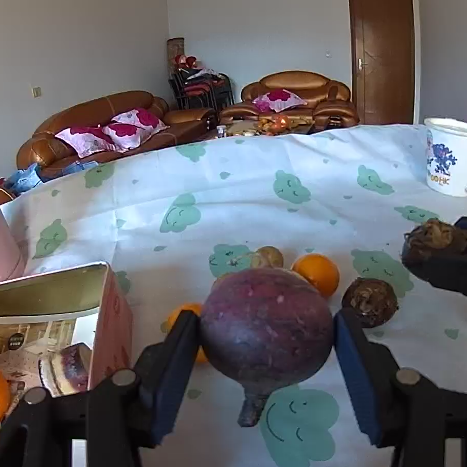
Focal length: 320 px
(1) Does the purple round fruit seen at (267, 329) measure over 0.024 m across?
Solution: Yes
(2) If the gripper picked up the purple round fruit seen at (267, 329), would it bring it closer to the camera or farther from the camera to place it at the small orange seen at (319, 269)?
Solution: farther
